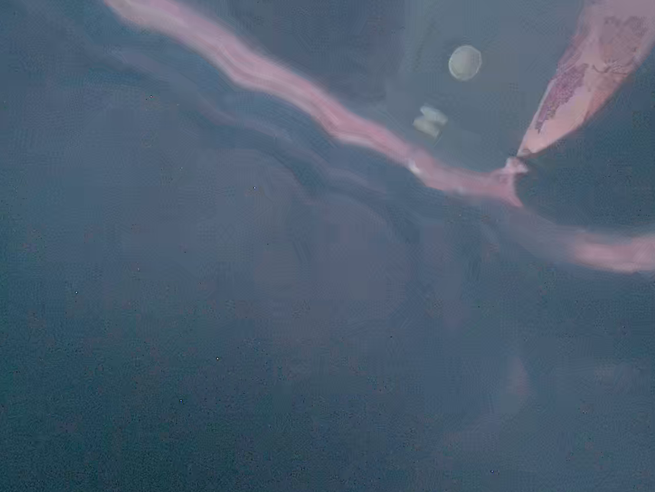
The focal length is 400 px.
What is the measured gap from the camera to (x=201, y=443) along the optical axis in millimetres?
55

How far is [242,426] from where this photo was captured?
0.187ft

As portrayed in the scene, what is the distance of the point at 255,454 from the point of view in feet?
0.184

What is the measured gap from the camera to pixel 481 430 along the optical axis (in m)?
0.061
